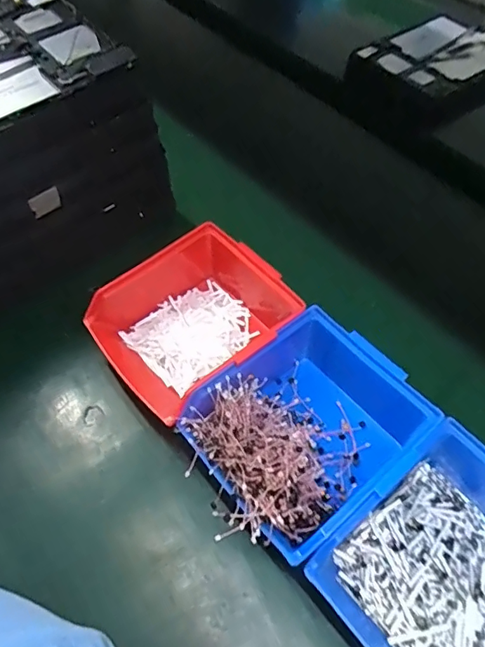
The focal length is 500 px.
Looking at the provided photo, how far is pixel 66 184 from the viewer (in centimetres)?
39.3

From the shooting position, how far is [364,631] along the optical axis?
29.7cm

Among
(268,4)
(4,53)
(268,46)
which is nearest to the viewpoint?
(4,53)

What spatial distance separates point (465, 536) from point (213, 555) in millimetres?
172

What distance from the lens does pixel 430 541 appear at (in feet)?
1.09

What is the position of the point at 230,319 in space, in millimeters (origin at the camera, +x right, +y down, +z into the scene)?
(-10, -4, 429)

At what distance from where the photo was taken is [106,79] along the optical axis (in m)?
0.36

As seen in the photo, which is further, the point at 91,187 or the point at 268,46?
the point at 268,46

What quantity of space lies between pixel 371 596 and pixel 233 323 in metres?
0.23

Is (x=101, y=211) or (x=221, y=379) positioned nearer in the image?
(x=221, y=379)

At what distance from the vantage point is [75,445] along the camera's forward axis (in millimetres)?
376

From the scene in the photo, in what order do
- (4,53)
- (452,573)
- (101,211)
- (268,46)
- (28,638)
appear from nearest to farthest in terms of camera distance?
(28,638) < (452,573) < (4,53) < (101,211) < (268,46)

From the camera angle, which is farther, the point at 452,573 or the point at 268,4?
the point at 268,4

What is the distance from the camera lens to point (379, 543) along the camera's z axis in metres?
0.33

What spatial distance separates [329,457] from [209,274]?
0.20m

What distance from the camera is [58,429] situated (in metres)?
0.38

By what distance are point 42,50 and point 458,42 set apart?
1.935ft

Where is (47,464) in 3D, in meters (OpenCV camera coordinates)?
(-0.147, 0.107, 0.370)

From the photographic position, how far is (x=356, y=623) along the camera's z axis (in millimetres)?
300

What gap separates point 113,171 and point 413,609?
0.39 metres

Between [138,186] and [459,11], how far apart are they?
0.72m

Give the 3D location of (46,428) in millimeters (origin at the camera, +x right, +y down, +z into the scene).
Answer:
(-155, 82, 385)

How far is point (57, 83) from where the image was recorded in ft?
1.13
